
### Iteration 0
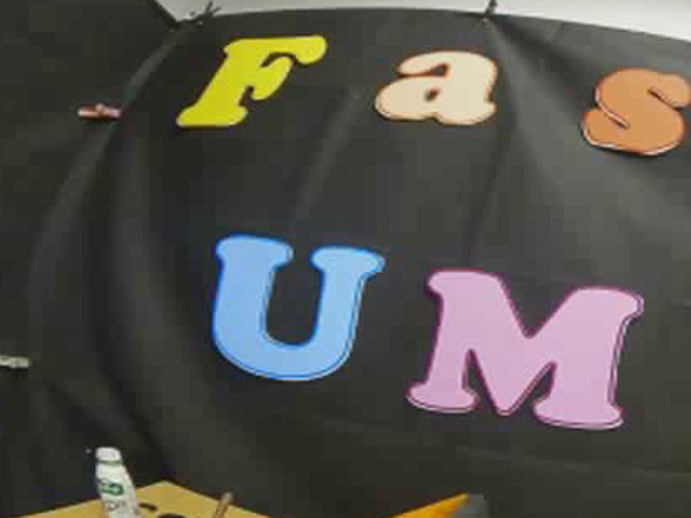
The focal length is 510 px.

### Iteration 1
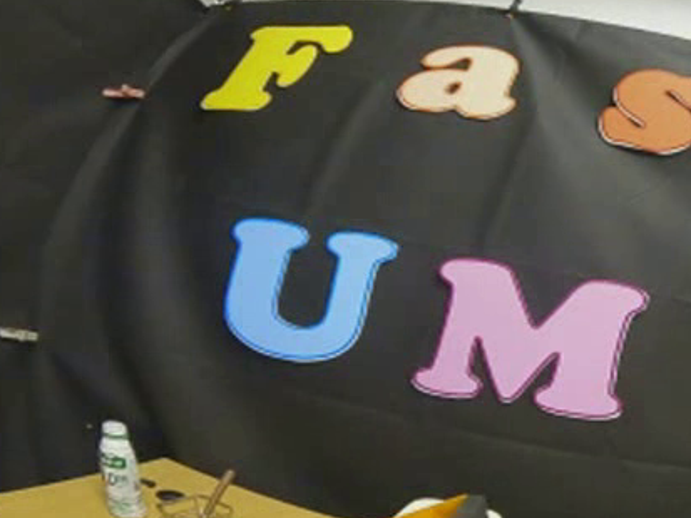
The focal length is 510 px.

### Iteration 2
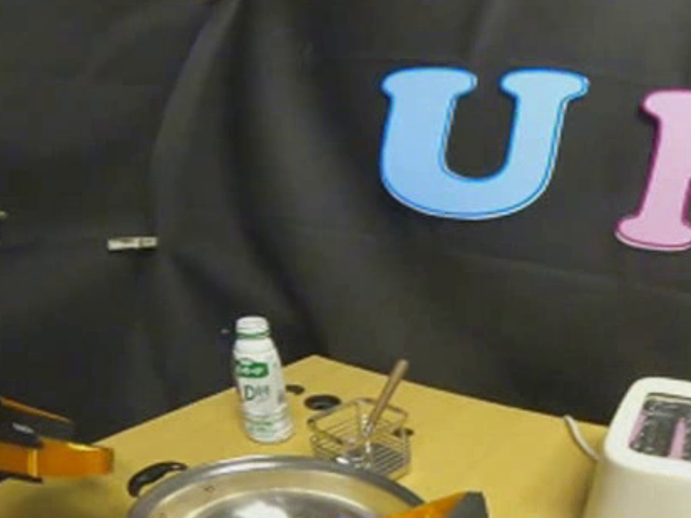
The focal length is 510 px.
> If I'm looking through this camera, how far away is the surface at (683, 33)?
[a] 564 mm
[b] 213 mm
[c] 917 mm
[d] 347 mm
[a] 564 mm
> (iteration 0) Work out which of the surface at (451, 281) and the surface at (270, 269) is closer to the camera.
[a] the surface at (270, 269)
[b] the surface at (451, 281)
[b] the surface at (451, 281)
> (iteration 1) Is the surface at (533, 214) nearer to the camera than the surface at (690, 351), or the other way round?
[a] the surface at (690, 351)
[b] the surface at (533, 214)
[a] the surface at (690, 351)
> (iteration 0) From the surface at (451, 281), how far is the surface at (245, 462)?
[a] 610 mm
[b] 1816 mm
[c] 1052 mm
[a] 610 mm
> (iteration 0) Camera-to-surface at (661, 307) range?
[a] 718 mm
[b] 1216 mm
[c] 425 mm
[a] 718 mm
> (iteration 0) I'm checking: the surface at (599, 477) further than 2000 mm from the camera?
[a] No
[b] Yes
[a] No
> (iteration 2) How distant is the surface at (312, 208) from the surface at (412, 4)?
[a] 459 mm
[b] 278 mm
[a] 459 mm
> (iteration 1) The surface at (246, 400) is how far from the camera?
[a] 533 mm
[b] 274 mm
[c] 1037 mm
[c] 1037 mm
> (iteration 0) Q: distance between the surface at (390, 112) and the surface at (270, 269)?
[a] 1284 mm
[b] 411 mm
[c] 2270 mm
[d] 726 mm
[b] 411 mm
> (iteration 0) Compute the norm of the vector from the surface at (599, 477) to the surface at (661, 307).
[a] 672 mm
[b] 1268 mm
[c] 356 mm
[c] 356 mm
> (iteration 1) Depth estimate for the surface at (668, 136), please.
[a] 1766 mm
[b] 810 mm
[b] 810 mm
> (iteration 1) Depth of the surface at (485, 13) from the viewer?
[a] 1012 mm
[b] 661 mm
[a] 1012 mm
